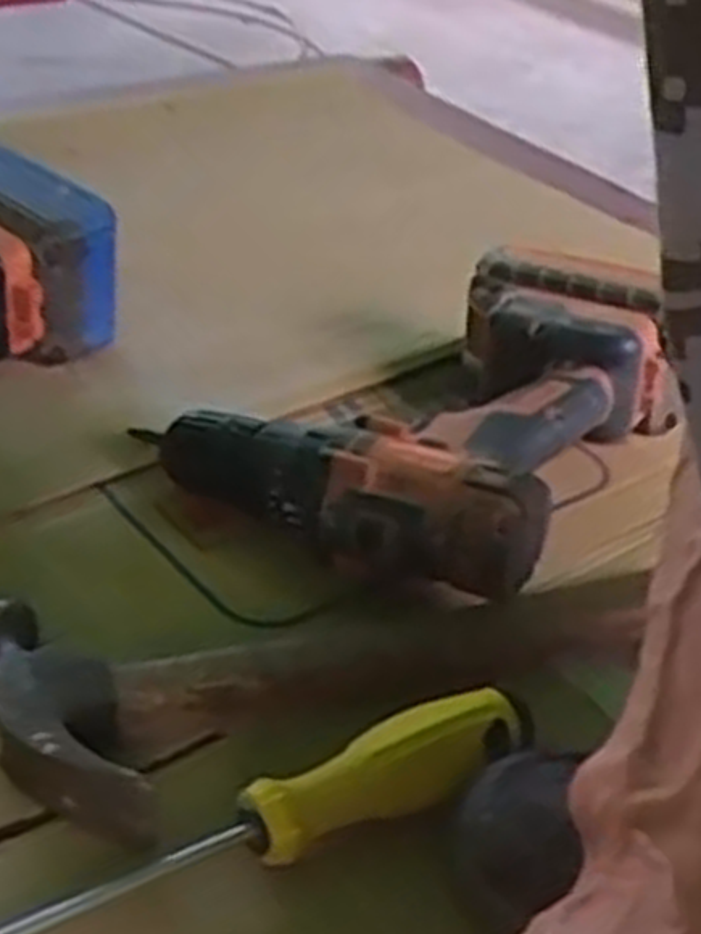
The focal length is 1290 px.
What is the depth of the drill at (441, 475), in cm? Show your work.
Opposite edges: (130, 434), (660, 312)
True size ≈ 24.8 cm
Apparent size = √((660 − 130)² + (434 − 312)²) = 544 px
Depth = focal length × true size / apparent size = 1290 × 24.8 / 544 = 58.8 cm
